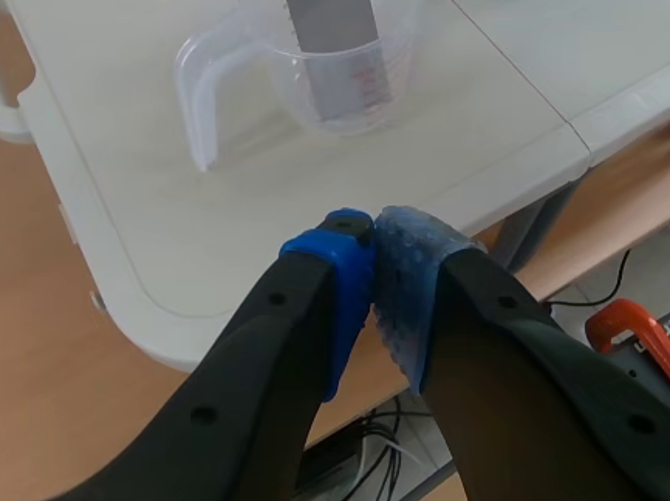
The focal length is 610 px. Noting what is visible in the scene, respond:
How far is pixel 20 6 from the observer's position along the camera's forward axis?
0.396 meters

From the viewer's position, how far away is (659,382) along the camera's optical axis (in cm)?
48.1

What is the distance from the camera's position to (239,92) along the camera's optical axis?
0.367m

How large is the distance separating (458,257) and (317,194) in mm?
241

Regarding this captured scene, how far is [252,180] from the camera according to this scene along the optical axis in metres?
0.344

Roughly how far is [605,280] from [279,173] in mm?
1025

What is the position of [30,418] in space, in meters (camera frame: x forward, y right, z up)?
(0.516, -0.259, -0.143)

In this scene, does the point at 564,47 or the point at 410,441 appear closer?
the point at 564,47

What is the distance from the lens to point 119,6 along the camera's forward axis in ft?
1.298

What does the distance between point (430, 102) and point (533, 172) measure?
0.072 m

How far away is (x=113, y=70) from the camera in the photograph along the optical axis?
375mm

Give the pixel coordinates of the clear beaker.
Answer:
(330, 50)

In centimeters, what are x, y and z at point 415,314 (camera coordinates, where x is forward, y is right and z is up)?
(11.3, 1.5, -1.2)

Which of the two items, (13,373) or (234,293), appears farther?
(13,373)

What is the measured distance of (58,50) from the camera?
0.380 meters

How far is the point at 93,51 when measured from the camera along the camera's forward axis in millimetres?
380

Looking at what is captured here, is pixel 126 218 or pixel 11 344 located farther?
pixel 11 344
